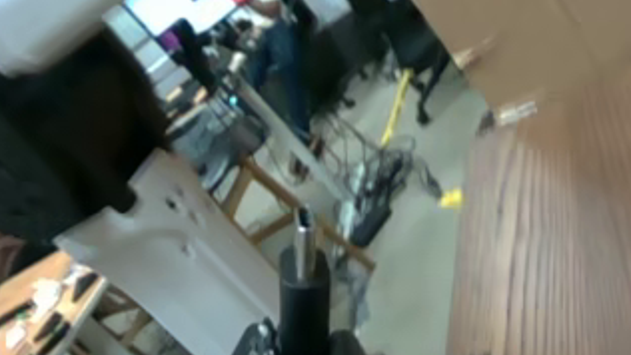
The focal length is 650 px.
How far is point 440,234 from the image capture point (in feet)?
8.068

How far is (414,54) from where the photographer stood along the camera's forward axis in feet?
11.197

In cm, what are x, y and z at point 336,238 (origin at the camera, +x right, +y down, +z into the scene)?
(8.9, 24.7, 271.7)

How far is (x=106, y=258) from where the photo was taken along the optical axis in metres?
0.333

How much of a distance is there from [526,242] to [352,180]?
254.9 centimetres

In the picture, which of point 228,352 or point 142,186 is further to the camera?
point 228,352

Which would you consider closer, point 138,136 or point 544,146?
point 138,136

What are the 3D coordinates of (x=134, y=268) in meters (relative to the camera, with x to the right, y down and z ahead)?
(-0.093, 0.046, 0.338)

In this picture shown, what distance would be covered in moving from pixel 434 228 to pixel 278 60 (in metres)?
1.439

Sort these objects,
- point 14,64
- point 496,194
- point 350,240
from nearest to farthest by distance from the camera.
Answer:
point 14,64 → point 496,194 → point 350,240

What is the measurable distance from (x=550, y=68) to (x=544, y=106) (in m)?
0.051

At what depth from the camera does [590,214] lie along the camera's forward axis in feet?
2.111

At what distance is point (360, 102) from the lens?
142.93 inches

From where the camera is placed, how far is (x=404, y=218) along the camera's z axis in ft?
9.007

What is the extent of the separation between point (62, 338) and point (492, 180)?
110.3 centimetres

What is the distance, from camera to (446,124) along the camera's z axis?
10.207 feet

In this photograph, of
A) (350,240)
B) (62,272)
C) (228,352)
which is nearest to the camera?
(228,352)

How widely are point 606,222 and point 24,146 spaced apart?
52.9 cm

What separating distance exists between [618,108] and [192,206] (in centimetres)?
58.4

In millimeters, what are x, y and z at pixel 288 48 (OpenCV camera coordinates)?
(-144, -701, 3462)

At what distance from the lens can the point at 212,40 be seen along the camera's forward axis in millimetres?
2634

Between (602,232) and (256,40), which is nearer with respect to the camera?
(602,232)

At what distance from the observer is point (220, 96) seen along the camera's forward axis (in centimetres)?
260.8
